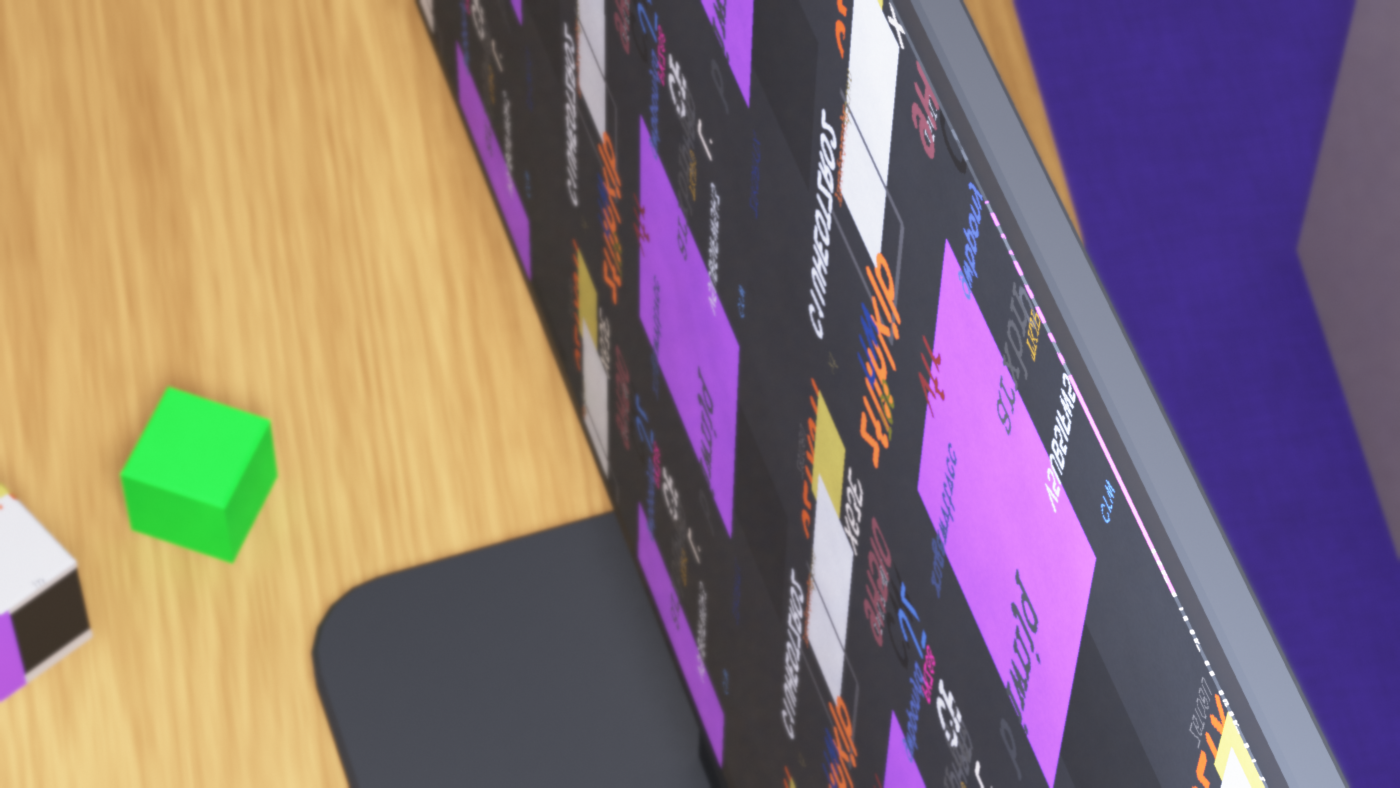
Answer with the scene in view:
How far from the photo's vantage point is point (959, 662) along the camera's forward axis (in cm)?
70.4

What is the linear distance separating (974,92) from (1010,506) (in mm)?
73

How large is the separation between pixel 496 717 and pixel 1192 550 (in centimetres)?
51.1

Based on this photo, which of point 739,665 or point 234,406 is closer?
point 739,665

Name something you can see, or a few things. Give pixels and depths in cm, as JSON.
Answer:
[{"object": "block", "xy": [200, 475], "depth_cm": 107.2}]

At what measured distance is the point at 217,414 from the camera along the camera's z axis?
3.555ft

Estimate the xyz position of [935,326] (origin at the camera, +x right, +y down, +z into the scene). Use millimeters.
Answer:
(40, -11, 658)

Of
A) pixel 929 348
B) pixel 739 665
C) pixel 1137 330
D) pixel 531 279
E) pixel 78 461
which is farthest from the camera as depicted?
pixel 1137 330

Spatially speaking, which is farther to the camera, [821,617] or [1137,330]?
[1137,330]

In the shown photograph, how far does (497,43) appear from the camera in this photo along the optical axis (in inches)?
39.25

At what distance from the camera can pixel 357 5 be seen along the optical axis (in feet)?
3.958

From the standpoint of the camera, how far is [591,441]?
102.3 cm

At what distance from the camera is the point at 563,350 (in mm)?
1024

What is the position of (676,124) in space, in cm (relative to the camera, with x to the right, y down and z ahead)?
(-0.5, -5.6, 81.5)

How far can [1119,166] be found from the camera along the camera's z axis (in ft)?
6.390

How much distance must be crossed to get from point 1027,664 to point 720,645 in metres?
0.268

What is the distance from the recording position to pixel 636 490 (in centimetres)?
97.5

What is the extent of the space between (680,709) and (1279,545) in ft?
2.673
